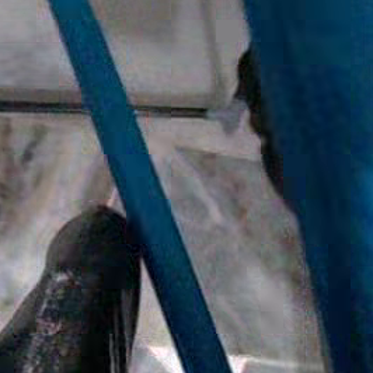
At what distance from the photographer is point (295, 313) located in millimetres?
807

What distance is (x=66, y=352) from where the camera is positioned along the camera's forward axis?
0.195 ft

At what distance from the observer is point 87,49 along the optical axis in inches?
3.74

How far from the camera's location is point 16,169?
781 millimetres

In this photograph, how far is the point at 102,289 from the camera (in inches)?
2.86

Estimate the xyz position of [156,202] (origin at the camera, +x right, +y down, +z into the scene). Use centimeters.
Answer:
(-0.5, 0.3, 9.7)

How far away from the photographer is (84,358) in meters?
0.060

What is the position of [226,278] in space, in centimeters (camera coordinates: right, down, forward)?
(5.5, 13.0, 80.0)

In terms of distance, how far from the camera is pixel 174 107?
858mm

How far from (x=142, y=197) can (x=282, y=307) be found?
2.430 feet

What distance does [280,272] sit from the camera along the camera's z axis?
2.696ft

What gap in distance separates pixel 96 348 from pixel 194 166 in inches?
30.80

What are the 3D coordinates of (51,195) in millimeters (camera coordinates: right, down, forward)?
(-186, 13, 780)

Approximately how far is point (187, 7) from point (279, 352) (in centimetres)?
55.0

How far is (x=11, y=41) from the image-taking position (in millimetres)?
848

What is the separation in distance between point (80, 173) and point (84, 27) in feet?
2.355
